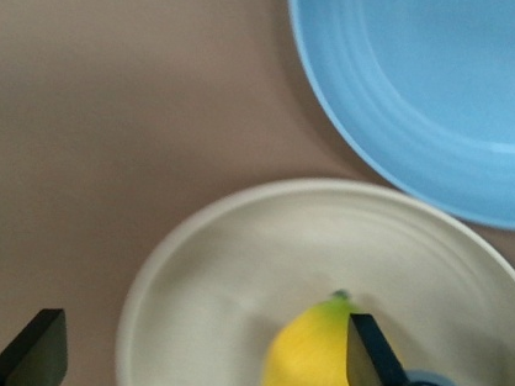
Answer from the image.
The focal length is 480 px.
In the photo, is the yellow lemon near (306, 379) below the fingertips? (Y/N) Y.
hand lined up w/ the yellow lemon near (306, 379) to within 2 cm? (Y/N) N
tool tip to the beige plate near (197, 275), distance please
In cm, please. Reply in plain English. Straight-line range from the fingertips to the beige plate near (197, 275): 6.8 cm.
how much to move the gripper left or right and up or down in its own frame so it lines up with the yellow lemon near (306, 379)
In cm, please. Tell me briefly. Shift 3.7 cm right and 2.7 cm down.
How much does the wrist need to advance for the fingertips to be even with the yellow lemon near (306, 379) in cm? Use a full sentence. Only counting the approach direction, the yellow lemon near (306, 379) is forward of the fingertip plane by 1.9 cm.
